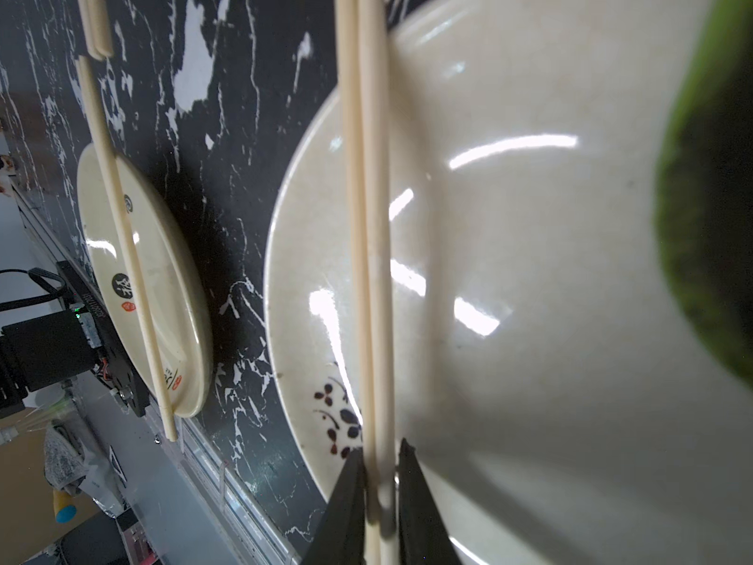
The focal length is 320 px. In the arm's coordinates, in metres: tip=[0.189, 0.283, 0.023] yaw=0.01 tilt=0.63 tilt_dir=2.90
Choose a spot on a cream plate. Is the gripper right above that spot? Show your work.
Cream plate: pixel (554, 254)
Going straight down, the gripper lands at: (384, 466)
Gap right in the picture ≈ 0.036 m
Gap up in the picture ≈ 0.065 m
Picture right, in the arm's axes = (cos(yaw), sin(yaw)) = (cos(0.01), sin(0.01)) = (1.000, 0.010)
Picture up, in the arm's axes = (-sin(yaw), cos(yaw)) = (-0.010, 1.000)
Move = gap right × picture right + gap up × picture up = 0.036 × (1.000, 0.010) + 0.065 × (-0.010, 1.000) = (0.035, 0.065) m
Target = tip + move = (0.189, 0.283) + (0.035, 0.065) = (0.224, 0.348) m
Distance to move = √(0.035² + 0.065²) = 0.074 m
Lined up (within 0.02 m)? 0.074 ≥ 0.02, so no
